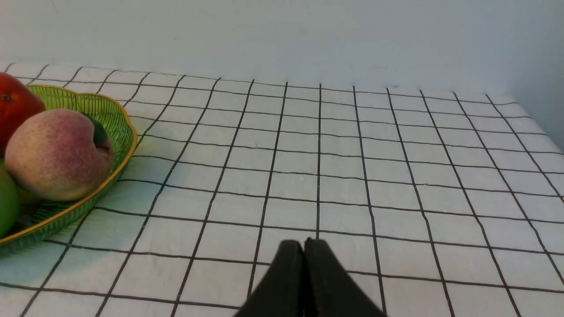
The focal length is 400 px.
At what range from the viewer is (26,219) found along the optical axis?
351mm

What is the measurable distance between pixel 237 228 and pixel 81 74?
1.276ft

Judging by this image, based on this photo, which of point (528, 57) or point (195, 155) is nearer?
point (195, 155)

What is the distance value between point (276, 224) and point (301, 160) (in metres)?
0.107

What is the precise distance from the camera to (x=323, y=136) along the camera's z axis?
0.501 meters

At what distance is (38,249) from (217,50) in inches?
14.25

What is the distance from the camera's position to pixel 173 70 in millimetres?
608

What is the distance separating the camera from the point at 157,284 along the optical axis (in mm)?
315

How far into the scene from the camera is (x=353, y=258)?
348mm

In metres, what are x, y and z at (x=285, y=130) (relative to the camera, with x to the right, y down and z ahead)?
(-0.006, -0.044, 0.505)

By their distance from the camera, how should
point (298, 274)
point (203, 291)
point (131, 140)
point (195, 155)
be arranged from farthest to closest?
point (195, 155) > point (131, 140) > point (203, 291) > point (298, 274)

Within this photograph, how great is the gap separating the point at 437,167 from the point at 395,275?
17.6 centimetres

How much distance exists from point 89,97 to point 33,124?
0.126m

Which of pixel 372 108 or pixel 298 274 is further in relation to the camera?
pixel 372 108

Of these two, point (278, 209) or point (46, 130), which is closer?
point (46, 130)

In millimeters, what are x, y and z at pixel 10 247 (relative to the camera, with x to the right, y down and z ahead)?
(-202, 59, 288)

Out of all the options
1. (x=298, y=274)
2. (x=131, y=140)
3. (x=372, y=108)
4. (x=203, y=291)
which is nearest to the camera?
(x=298, y=274)

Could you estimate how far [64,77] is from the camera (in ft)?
1.890

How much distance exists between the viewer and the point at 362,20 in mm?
555

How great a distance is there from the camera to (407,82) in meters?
0.616

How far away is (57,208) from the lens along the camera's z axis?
365 mm

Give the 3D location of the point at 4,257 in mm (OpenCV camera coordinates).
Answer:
(-231, 75, 324)

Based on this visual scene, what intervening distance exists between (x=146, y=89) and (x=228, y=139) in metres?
0.172
